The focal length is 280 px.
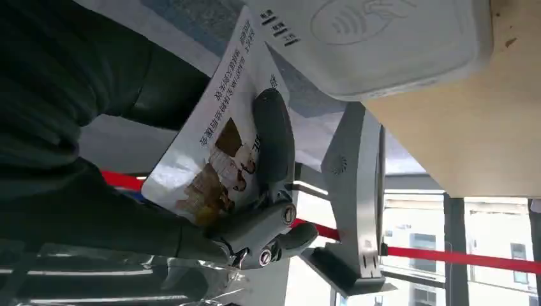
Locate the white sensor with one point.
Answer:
(383,38)

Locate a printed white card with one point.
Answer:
(210, 146)

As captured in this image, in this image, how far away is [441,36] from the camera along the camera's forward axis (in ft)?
0.380

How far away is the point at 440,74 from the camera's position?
0.456ft

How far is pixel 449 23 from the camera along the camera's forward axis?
0.109m

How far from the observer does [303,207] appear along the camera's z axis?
3317 mm

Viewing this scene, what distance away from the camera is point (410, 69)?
0.452 ft

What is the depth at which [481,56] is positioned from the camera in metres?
0.123
